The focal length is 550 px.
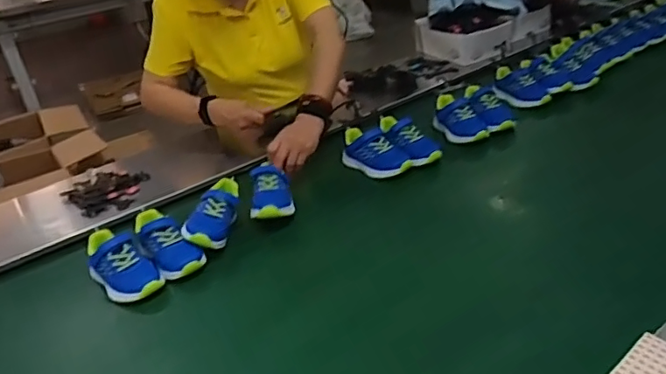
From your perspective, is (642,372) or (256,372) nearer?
(642,372)

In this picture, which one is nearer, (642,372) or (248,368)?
(642,372)

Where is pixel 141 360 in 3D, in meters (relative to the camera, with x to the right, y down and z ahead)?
(-0.273, 0.248, 0.788)

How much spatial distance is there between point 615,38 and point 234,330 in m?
1.275

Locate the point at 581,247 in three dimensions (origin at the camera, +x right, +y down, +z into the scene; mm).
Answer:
(290, 71, 634)

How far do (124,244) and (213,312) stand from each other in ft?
0.617

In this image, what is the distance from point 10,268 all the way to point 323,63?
675mm

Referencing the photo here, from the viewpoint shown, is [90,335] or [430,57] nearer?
[90,335]

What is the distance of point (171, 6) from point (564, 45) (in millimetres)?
993

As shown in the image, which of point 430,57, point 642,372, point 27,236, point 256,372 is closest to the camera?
point 642,372

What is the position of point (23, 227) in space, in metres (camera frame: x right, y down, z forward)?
(-0.574, 0.075, 1.026)

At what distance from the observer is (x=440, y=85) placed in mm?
1300

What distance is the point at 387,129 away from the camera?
3.612 ft

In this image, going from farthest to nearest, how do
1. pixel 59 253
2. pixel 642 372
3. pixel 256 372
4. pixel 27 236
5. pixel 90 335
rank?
1. pixel 27 236
2. pixel 59 253
3. pixel 90 335
4. pixel 256 372
5. pixel 642 372

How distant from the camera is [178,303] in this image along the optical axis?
32.57 inches

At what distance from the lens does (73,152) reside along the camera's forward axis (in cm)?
210.3

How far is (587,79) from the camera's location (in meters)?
1.310

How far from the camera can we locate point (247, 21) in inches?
48.58

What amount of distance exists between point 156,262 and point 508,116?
0.768 metres

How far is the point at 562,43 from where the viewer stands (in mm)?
1448

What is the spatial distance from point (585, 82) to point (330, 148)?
657 millimetres

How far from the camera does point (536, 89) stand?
1275 mm

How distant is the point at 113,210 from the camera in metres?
1.032
